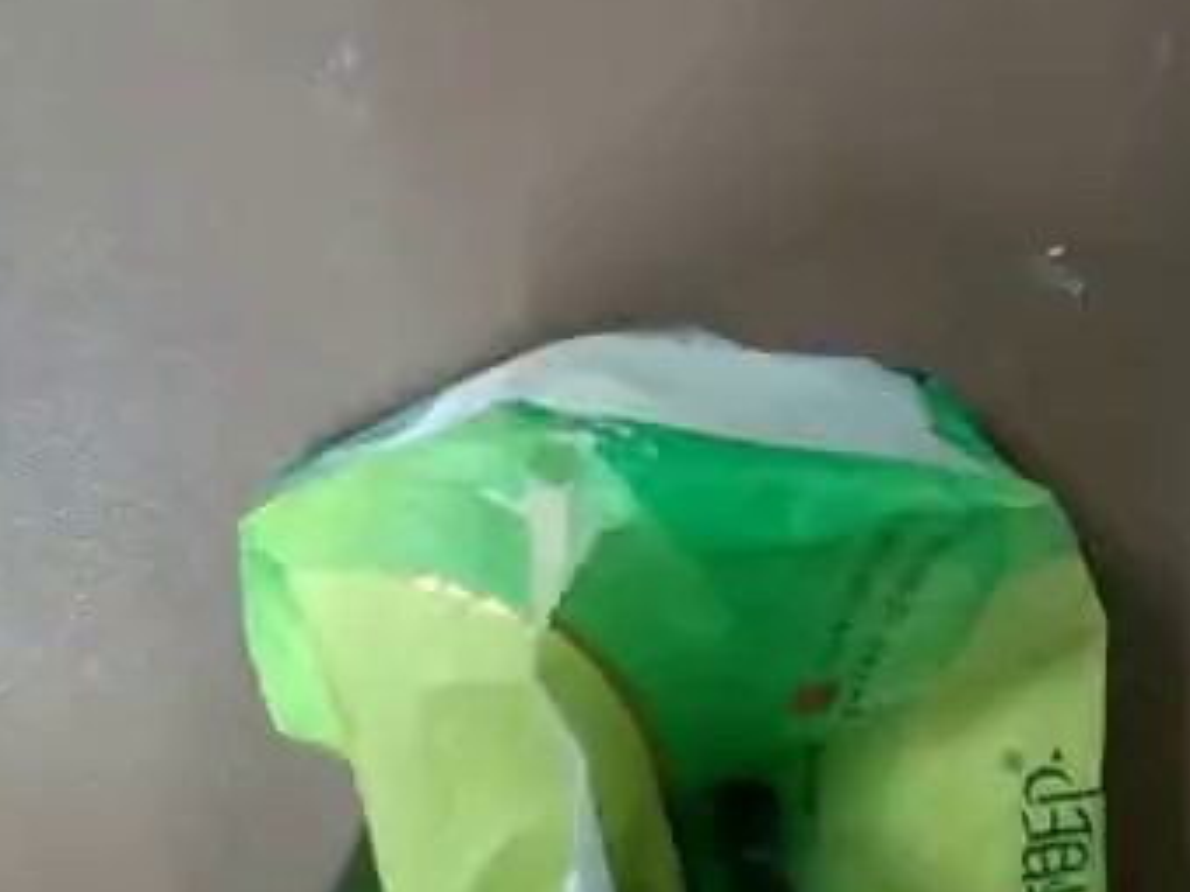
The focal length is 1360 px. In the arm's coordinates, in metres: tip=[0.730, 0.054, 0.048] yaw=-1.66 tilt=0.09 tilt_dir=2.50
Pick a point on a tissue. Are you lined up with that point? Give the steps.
Tissue: pixel (659, 648)
Going straight down, the gripper lands at: (588, 847)
Offset right in the image ≈ 0.009 m
Offset up in the image ≈ 0.033 m
Image right, in the arm's axes = (cos(yaw), sin(yaw)) = (cos(-1.66), sin(-1.66)) = (-0.089, -0.996)
Image up, in the arm's axes = (-sin(yaw), cos(yaw)) = (0.996, -0.089)
Move = offset right × image right + offset up × image up = 0.009 × (-0.089, -0.996) + 0.033 × (0.996, -0.089) = (0.032, -0.012) m
Target = tip + move = (0.730, 0.054) + (0.032, -0.012) = (0.762, 0.042) m
Length of the move = √(0.032² + (-0.012)²) = 0.034 m
Lined up (within 0.02 m)? 0.034 ≥ 0.02, so no
